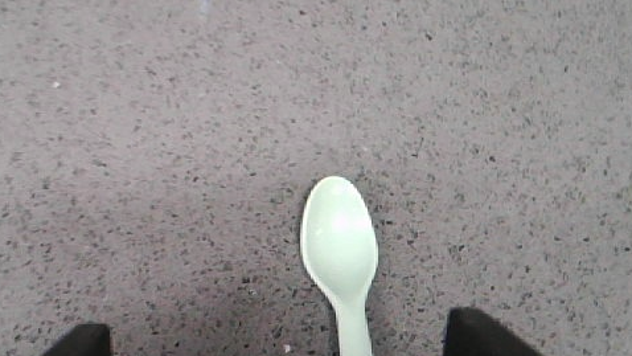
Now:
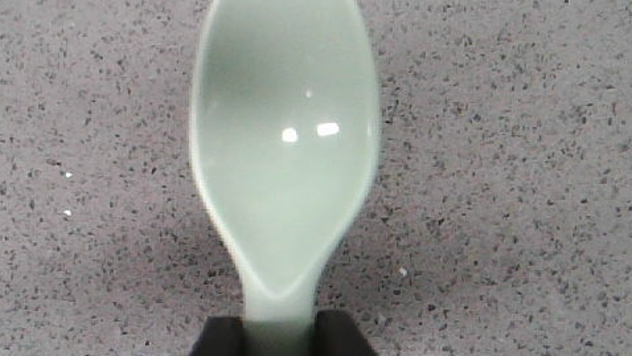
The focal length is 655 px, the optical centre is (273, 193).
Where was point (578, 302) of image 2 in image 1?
[581, 334]
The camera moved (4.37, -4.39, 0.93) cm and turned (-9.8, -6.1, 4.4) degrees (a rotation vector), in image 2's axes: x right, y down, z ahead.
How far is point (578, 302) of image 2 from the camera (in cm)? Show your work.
Same point in image 1: (581, 334)
Lens distortion: small
With the camera's turn undone = (581, 334) rotated by (9.8, 6.1, -4.4) degrees = (670, 197)
Parallax in y = 197 - 302 = -105 px
Pixels from centre = 197 - 193 = 4 px
Depth = (focal length · move down - pixels from centre · move ahead) / parallax = (655 · (-4.39) - 4 · 0.93) / (-105) = (-2875.45 - 3.72) / (-105) = -2879.17 / (-105) = 27.4 cm
